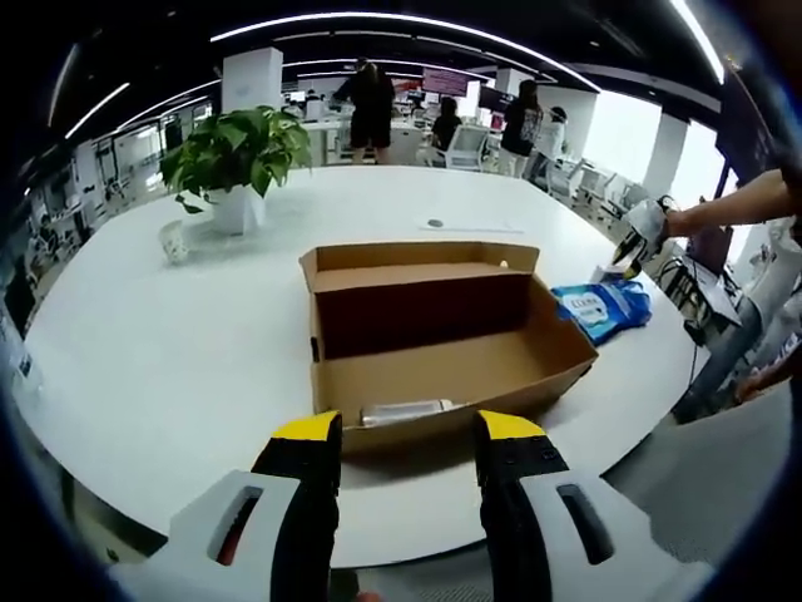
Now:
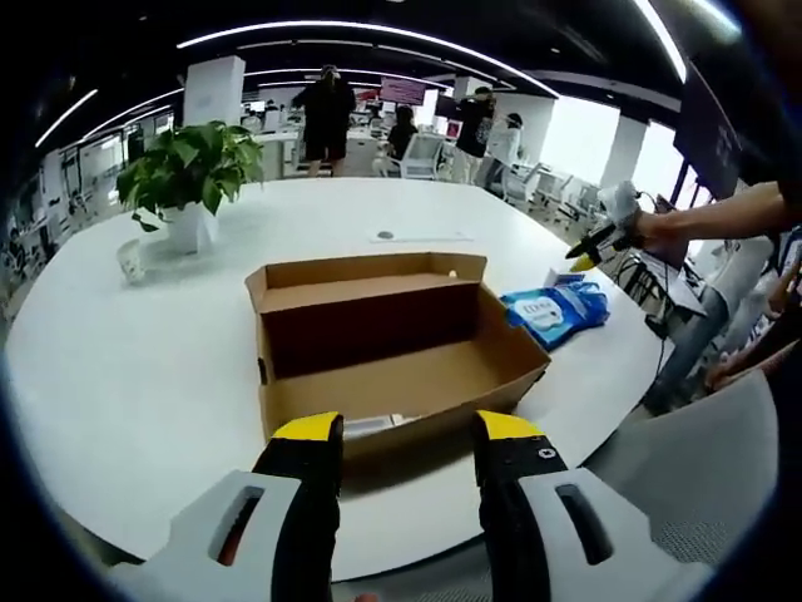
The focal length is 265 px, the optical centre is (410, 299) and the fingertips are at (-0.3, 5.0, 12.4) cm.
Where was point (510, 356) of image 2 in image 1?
[558, 349]
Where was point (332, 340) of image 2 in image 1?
[386, 323]
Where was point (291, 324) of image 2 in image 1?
[344, 305]
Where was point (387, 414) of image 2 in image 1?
[436, 399]
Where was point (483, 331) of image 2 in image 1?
[532, 323]
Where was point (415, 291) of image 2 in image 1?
[466, 279]
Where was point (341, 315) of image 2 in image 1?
[394, 298]
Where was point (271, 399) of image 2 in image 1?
[322, 378]
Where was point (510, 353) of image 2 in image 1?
[559, 345]
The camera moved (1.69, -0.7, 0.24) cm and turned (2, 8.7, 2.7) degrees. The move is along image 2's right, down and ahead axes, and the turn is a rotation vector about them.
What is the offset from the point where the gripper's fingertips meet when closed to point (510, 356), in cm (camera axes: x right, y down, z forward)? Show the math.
Match in image 1: (558, 349)
Lens distortion: too large to triangulate
Depth by eye ≈ 32.1 cm
Right of the camera ≈ 13.0 cm
Down from the camera ≈ 7.5 cm
Offset = (right, down, depth) − fingertips = (13.0, 7.5, 32.1) − (-0.3, 5.0, 12.4) = (13.3, 2.5, 19.7) cm
Between the fingers? no
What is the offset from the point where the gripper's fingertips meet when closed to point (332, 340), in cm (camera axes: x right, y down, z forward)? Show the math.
Match in image 1: (386, 323)
Lens distortion: too large to triangulate
Depth by eye ≈ 31.0 cm
Right of the camera ≈ -9.4 cm
Down from the camera ≈ 5.0 cm
Offset = (right, down, depth) − fingertips = (-9.4, 5.0, 31.0) − (-0.3, 5.0, 12.4) = (-9.1, 0.0, 18.6) cm
Between the fingers? no
